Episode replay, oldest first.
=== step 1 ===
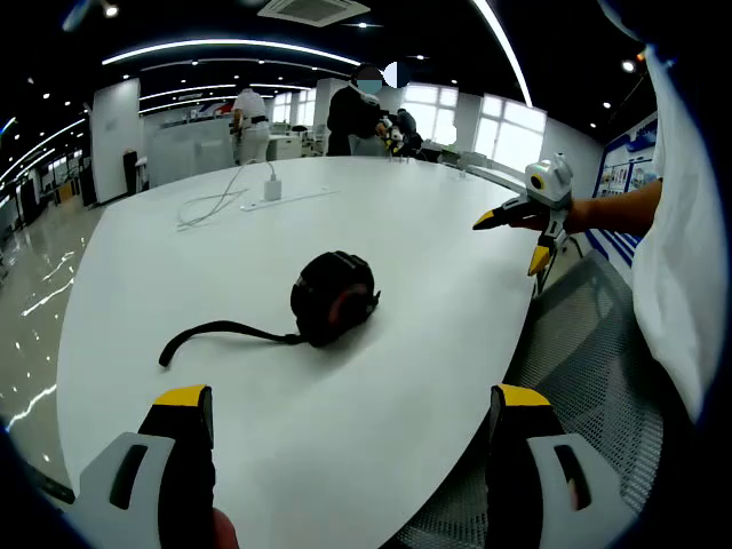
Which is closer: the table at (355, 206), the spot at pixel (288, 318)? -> spot at pixel (288, 318)
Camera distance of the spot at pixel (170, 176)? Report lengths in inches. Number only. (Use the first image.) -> 30.9
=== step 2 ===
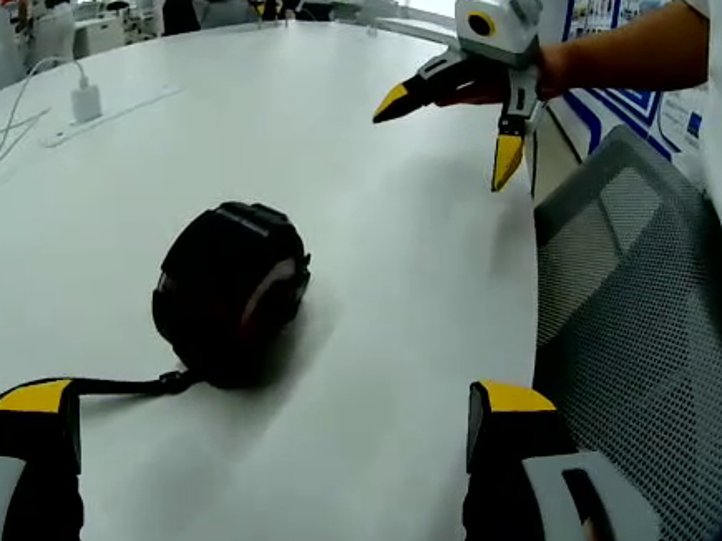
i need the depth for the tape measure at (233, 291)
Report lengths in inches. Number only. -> 5.4
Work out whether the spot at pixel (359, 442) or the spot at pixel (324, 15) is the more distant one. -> spot at pixel (324, 15)
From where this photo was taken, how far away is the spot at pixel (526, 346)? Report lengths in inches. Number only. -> 9.8
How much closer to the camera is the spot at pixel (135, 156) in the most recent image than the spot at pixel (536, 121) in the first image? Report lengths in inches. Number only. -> 121.5
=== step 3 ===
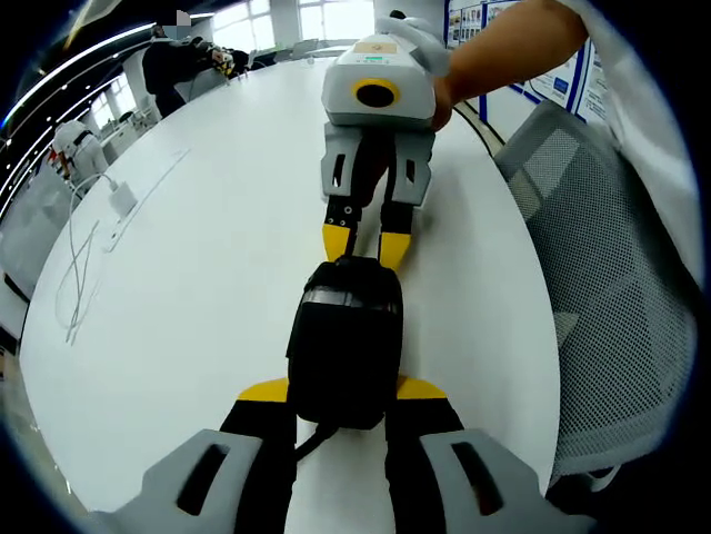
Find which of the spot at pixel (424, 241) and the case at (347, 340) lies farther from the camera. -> spot at pixel (424, 241)
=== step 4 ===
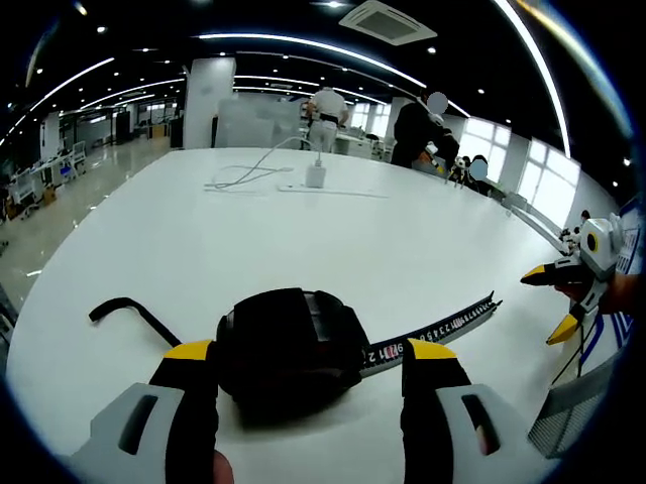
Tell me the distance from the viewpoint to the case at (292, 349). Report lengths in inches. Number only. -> 3.2
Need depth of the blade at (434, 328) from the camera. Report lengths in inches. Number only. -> 7.3
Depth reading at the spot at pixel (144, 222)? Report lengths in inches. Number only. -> 10.8
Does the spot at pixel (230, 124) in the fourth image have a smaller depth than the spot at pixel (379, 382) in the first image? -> no
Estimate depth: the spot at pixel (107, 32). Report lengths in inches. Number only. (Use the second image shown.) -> 77.0
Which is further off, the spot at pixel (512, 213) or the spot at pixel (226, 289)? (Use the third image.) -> spot at pixel (512, 213)
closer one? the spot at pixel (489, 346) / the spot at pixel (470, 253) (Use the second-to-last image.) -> spot at pixel (489, 346)
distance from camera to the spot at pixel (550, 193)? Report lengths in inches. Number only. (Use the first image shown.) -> 10.4
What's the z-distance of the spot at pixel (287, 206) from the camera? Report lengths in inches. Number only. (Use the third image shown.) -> 9.6
